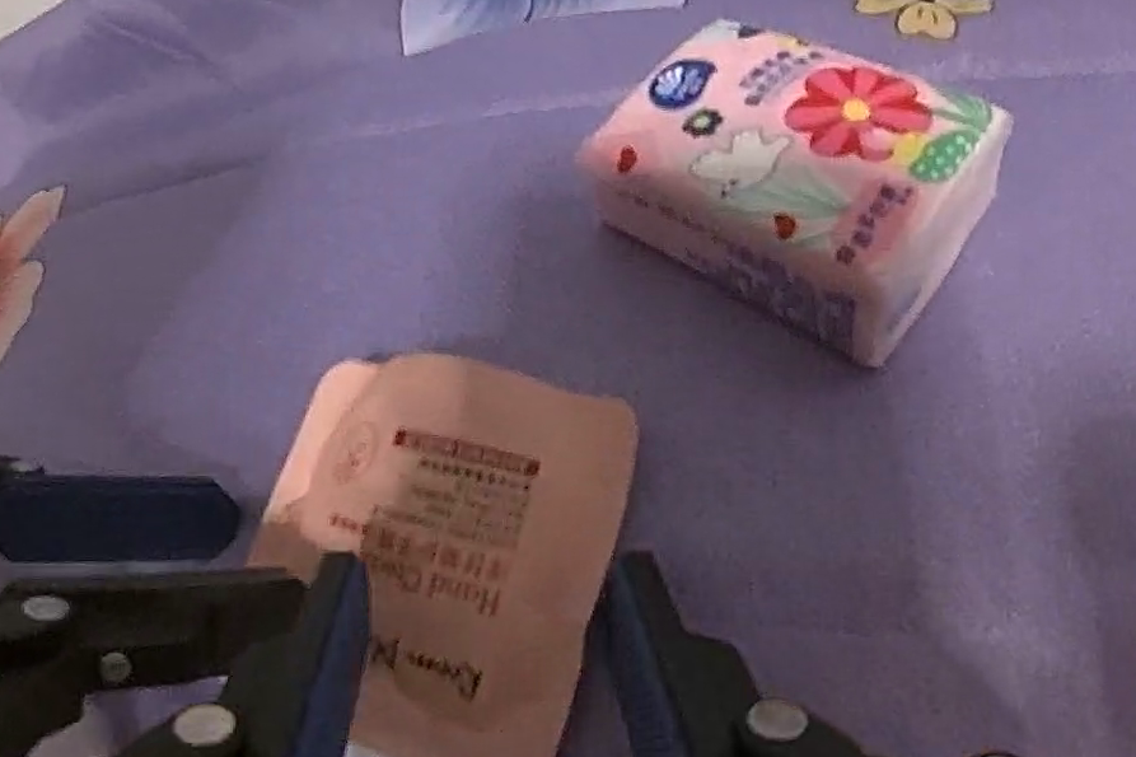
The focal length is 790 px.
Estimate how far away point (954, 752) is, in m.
0.09
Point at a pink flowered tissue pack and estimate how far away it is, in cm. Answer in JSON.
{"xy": [794, 182], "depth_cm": 12.5}
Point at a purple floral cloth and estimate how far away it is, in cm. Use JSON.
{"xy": [1087, 551], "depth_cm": 9.5}
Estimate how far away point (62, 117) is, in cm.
38.8
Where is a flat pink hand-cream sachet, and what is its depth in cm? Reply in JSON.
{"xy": [476, 513], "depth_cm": 13.0}
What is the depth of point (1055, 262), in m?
0.12
